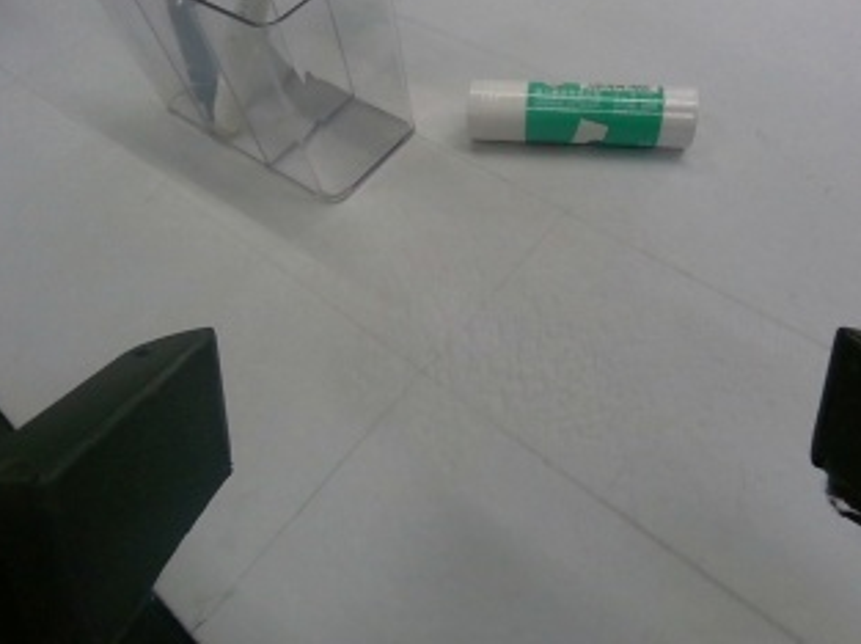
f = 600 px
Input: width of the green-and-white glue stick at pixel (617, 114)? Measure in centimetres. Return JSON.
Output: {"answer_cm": 2.4}
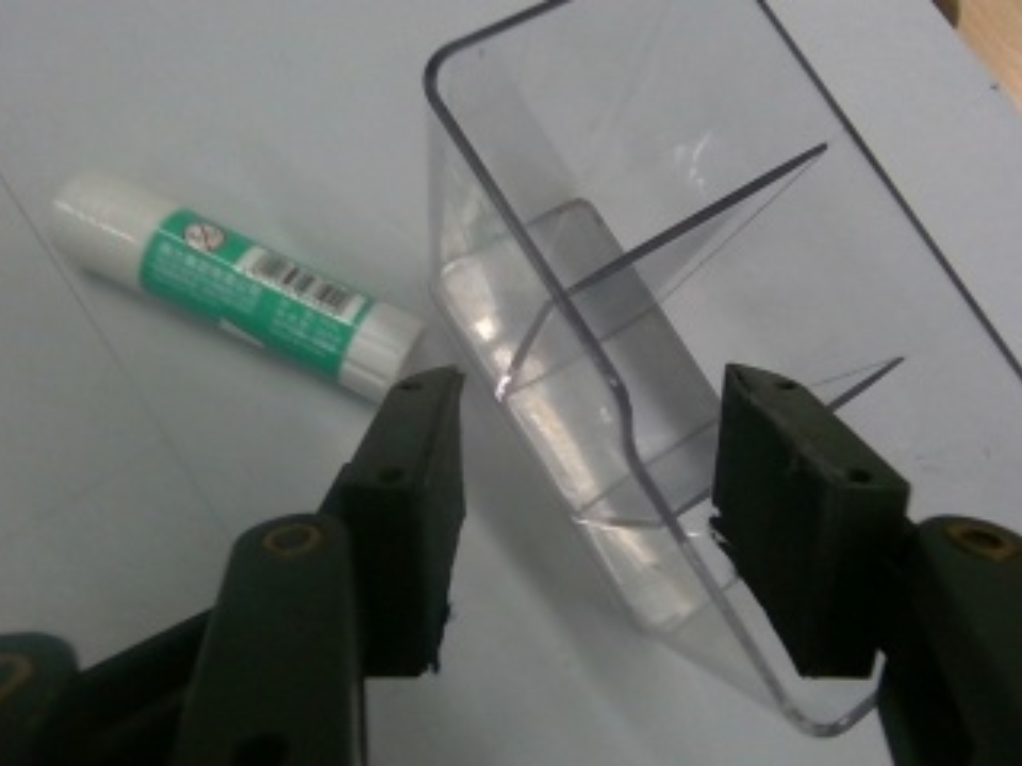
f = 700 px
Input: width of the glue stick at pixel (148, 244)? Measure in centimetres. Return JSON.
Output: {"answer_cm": 2.2}
